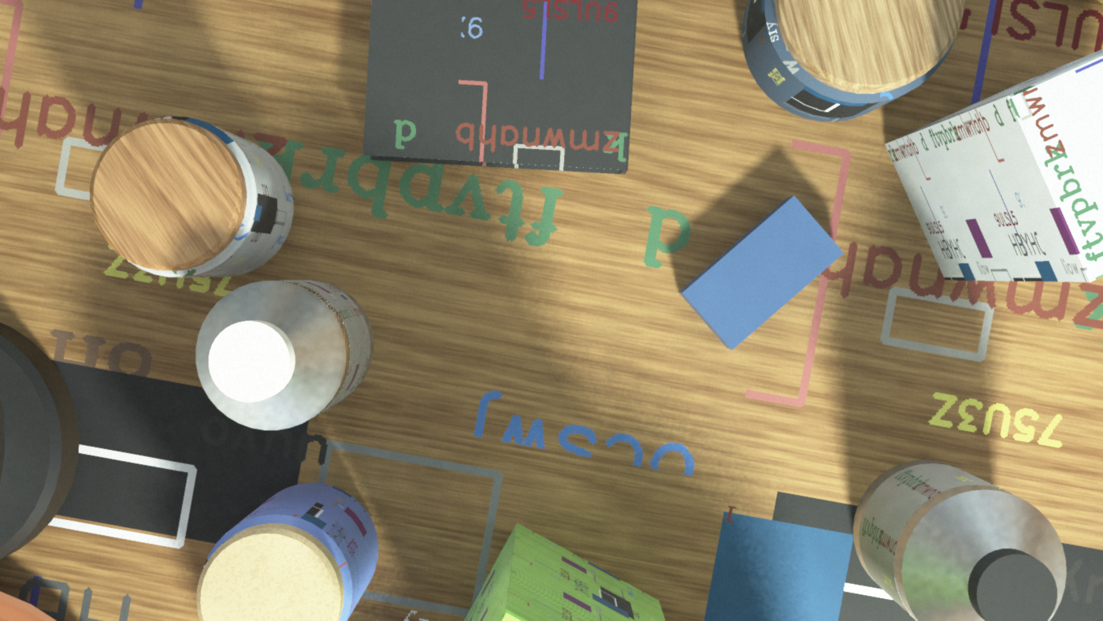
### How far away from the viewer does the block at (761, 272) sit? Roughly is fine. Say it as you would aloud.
Seventy-three centimetres.

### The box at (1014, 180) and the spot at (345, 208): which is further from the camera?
The spot at (345, 208).

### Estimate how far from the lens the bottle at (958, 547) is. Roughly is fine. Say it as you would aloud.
Sixty-four centimetres.

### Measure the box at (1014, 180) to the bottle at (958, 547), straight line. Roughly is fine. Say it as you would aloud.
Fifteen centimetres.

